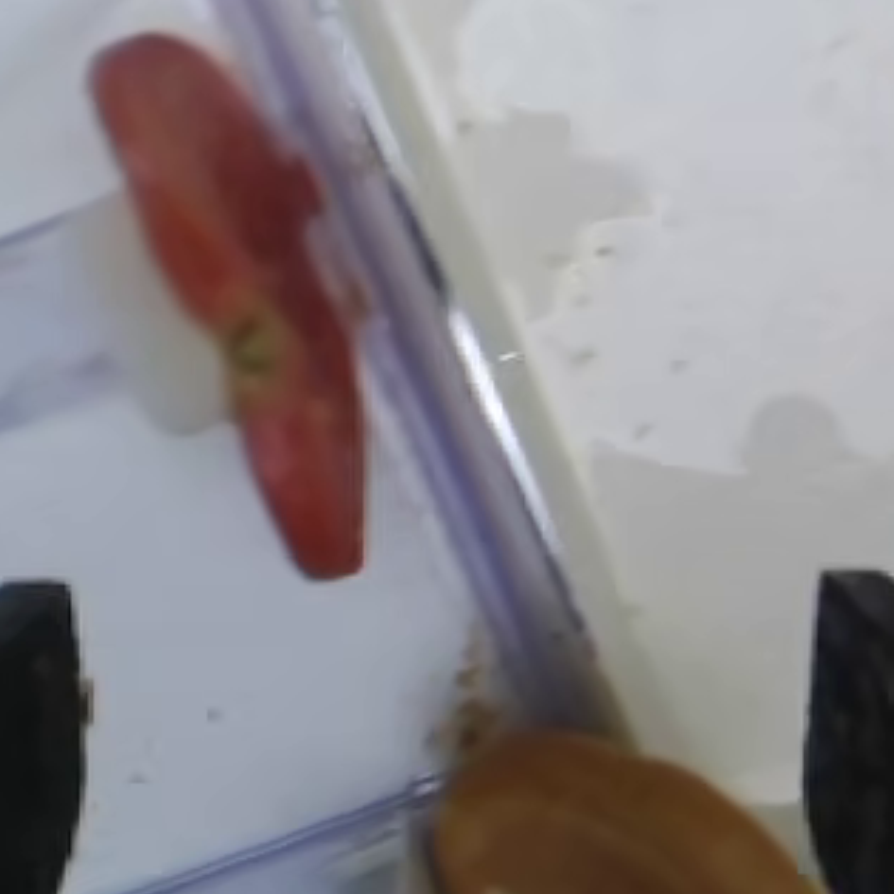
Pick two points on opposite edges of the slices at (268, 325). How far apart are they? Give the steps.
True size ≈ 9.1 cm
Opposite edges: (166, 35), (356, 573)
Size in pixels = √((356 - 166)² + (573 - 35)²) = 571 px
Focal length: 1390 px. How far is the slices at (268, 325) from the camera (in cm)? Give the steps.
Depth = focal length · true size / size in pixels = 1390 · 9.1 / 571 = 22.2 cm
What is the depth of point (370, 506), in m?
0.28
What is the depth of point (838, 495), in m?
0.28
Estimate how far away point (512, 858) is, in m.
0.26
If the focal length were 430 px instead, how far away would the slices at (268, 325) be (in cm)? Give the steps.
Depth = focal length · true size / size in pixels = 430 · 9.1 / 571 = 6.9 cm
